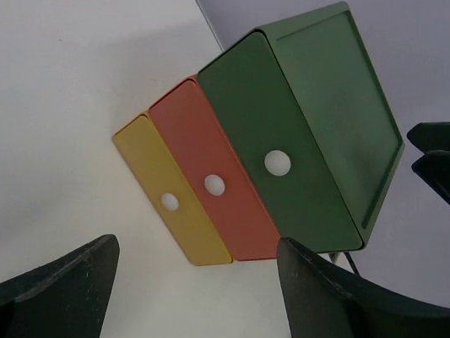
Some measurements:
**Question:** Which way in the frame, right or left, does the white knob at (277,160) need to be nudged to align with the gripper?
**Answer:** left

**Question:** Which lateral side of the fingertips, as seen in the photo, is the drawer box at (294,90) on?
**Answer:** right

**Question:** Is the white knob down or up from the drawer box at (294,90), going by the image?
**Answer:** down

